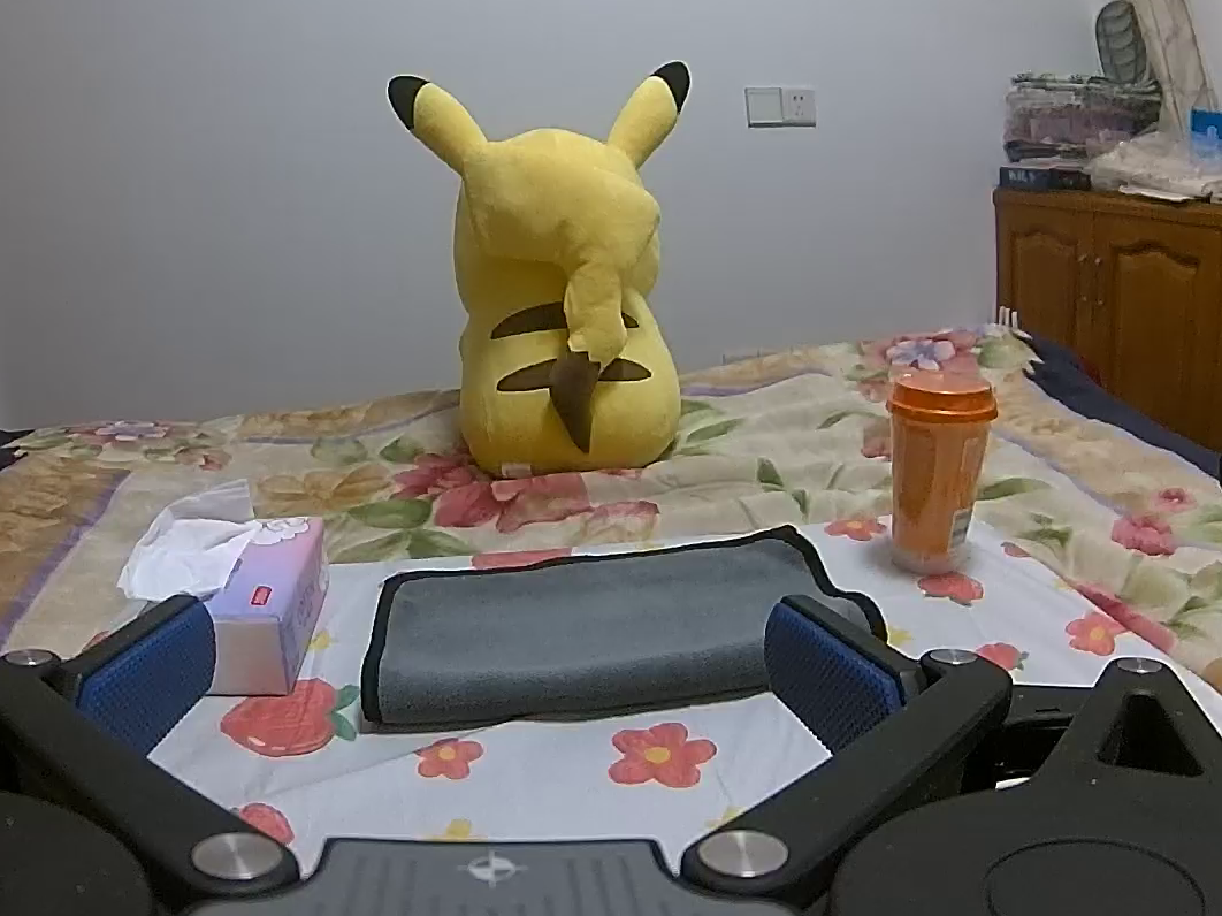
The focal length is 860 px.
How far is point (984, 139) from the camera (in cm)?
182.9
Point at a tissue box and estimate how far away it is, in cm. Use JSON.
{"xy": [267, 608], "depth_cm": 47.5}
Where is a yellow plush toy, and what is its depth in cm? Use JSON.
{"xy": [567, 369], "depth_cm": 82.4}
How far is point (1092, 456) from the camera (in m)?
0.769
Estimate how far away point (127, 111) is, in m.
1.732
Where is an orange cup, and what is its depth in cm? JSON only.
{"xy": [938, 411], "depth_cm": 52.9}
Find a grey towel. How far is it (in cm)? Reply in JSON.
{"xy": [593, 634], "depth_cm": 50.6}
